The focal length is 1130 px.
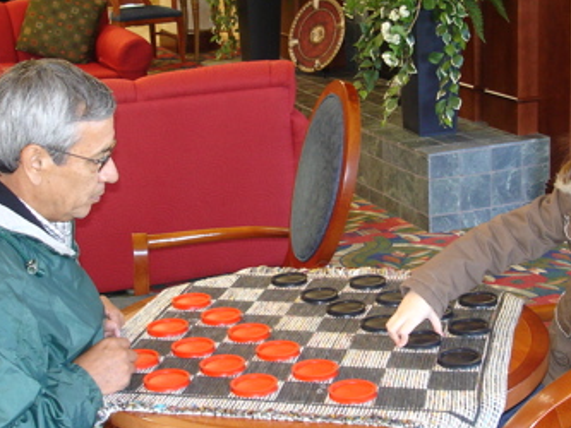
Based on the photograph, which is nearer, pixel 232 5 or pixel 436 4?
pixel 436 4

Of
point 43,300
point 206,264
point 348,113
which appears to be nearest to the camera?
point 43,300

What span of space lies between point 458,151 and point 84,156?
11.1 ft

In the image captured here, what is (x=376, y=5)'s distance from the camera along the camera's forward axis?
16.9ft

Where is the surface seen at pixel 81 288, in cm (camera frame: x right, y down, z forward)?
(-36, 13, 201)

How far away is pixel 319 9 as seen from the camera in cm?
708

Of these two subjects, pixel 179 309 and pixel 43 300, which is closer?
pixel 43 300

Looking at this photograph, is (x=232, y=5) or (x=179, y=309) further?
(x=232, y=5)

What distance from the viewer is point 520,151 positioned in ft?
17.1

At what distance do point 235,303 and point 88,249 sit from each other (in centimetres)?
208

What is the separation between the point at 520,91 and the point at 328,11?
203cm

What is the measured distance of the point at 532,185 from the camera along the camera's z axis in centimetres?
529

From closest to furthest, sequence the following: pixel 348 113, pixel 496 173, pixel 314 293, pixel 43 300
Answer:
pixel 43 300 < pixel 314 293 < pixel 348 113 < pixel 496 173

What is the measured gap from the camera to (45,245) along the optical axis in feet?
6.11

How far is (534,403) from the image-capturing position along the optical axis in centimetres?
118

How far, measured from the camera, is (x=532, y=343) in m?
2.02

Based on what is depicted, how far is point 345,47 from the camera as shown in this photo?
731 centimetres

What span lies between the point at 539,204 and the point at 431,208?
2798 millimetres

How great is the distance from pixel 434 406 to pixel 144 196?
2.67 meters

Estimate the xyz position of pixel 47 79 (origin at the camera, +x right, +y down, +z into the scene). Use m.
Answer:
(-0.39, -0.22, 1.87)

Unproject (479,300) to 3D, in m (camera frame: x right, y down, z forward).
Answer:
(0.37, 0.17, 2.17)

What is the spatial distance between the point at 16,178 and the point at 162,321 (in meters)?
0.44

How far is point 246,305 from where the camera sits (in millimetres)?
2240
